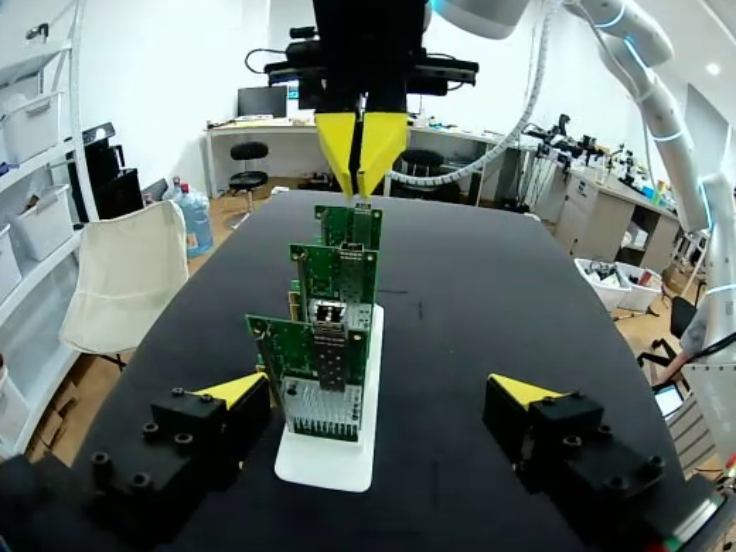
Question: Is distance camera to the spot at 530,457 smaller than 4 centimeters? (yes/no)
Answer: no

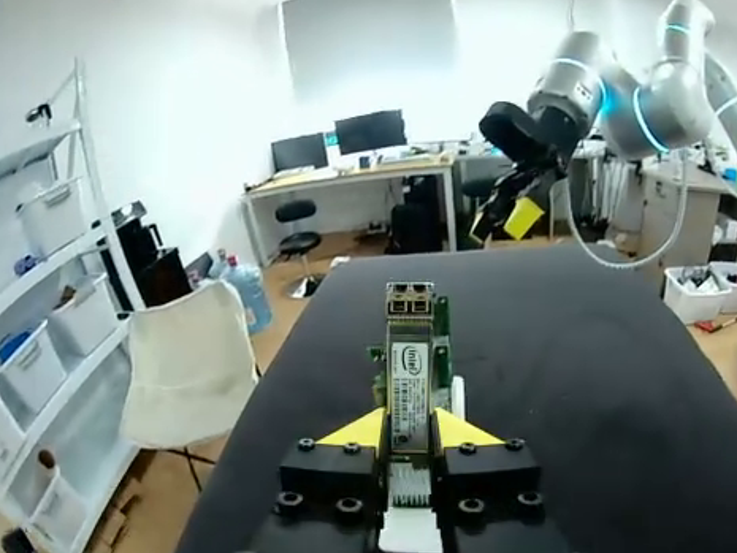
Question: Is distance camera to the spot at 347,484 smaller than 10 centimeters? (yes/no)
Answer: yes

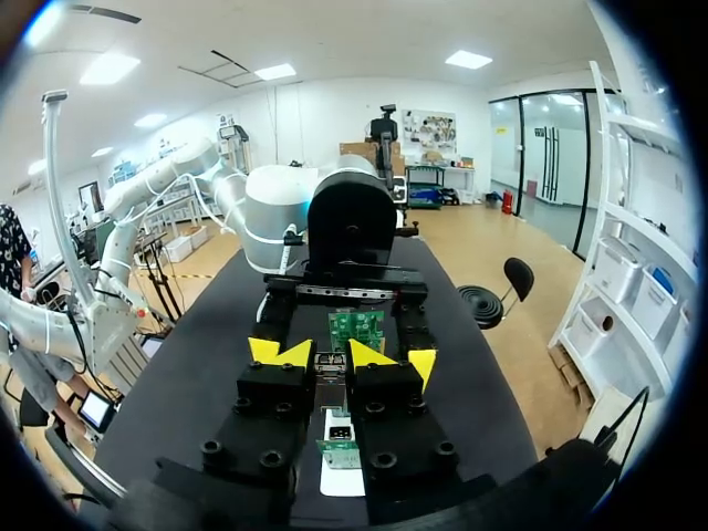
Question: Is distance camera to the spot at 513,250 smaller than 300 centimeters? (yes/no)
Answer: yes

